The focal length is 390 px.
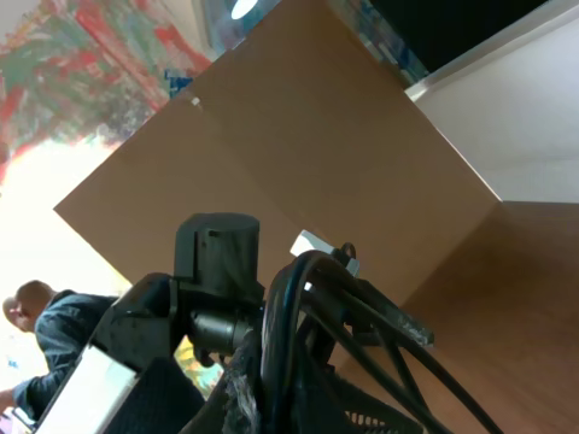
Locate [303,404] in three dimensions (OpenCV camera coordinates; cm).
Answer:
(0.2, 3.0, 6.2)

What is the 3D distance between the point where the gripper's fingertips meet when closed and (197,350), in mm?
288

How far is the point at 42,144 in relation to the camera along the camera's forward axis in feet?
8.225

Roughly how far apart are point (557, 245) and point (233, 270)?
736 mm

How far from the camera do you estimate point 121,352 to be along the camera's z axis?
0.338 metres

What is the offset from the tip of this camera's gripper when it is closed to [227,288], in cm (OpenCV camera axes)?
(-4.9, 2.6, 23.2)

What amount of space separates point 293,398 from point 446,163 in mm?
1067

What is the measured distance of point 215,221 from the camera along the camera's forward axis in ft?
1.117

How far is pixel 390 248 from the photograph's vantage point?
1023mm

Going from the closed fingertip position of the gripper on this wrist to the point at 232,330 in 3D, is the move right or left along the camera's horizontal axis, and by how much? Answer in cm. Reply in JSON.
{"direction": "left", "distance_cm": 4.6}

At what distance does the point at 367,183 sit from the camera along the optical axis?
100.0cm

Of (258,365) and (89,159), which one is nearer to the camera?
(258,365)

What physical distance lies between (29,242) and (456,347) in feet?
9.023

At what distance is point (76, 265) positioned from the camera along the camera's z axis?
103.24 inches

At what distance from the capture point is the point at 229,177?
94.1 cm

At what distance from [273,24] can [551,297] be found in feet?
2.696

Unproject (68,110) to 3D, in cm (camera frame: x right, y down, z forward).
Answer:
(-144.5, -69.7, 249.9)

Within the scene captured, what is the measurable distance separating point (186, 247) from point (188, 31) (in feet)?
8.471

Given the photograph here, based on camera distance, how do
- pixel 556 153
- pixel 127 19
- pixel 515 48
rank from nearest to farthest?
1. pixel 515 48
2. pixel 556 153
3. pixel 127 19

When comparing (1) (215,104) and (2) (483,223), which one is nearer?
(1) (215,104)

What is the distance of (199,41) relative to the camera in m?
2.492

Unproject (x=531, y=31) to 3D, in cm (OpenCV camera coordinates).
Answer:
(37.8, -29.0, 61.5)

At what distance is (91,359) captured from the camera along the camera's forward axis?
34.8 centimetres

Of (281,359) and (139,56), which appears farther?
(139,56)

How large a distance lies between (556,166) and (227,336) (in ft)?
2.563

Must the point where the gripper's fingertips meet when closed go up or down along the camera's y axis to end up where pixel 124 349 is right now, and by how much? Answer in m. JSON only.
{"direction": "down", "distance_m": 0.081}

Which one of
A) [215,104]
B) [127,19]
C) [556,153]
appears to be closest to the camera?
[556,153]
